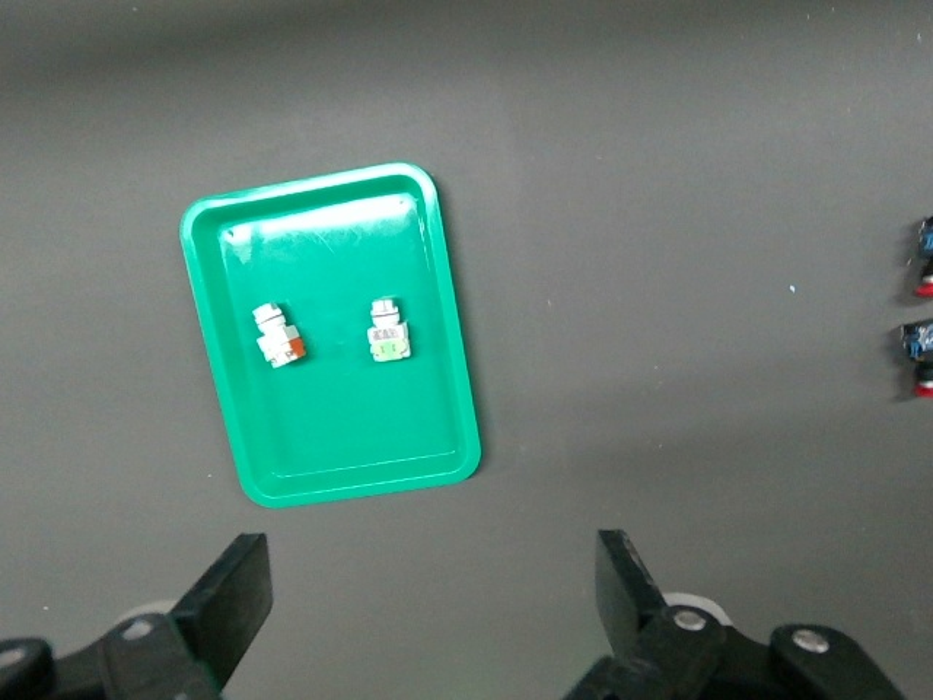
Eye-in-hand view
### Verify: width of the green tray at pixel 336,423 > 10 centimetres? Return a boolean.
true

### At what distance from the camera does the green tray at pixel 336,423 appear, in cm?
Looks like 62.0 centimetres.

